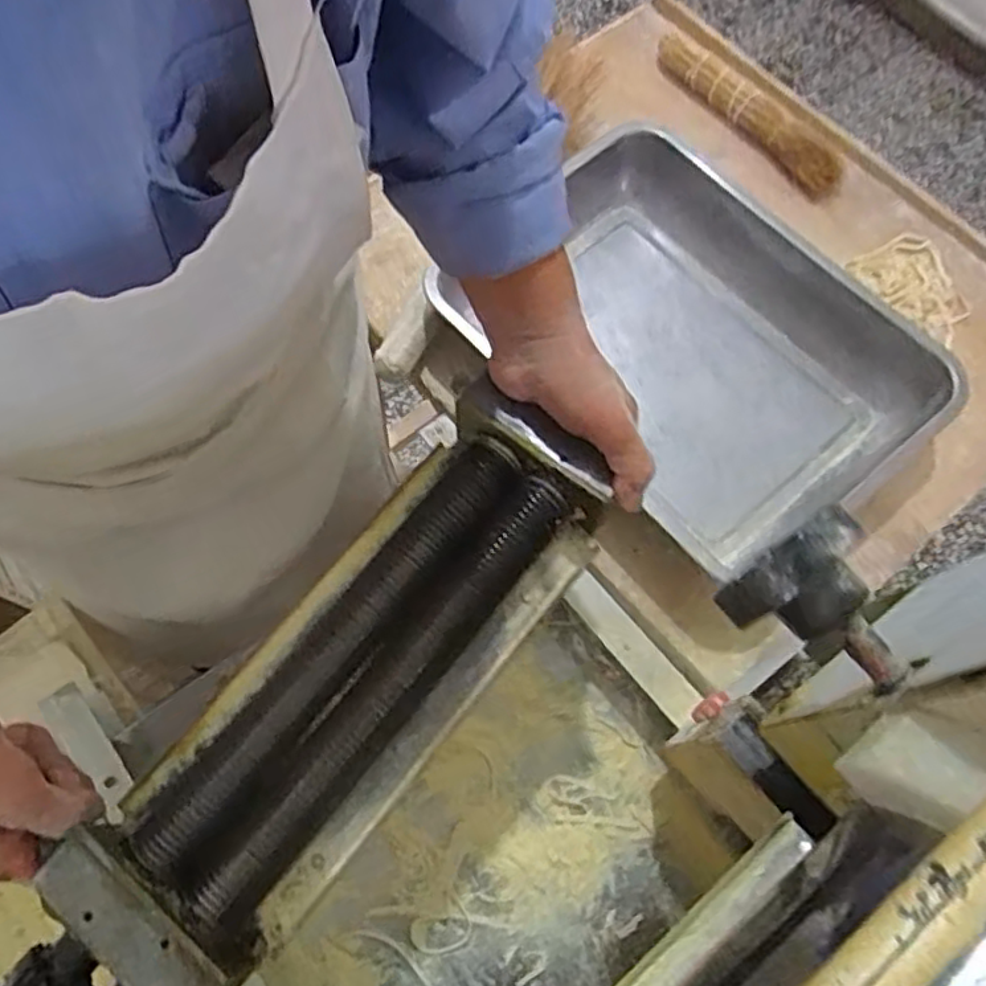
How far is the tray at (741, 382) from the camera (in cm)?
65.7
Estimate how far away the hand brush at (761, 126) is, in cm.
75.7
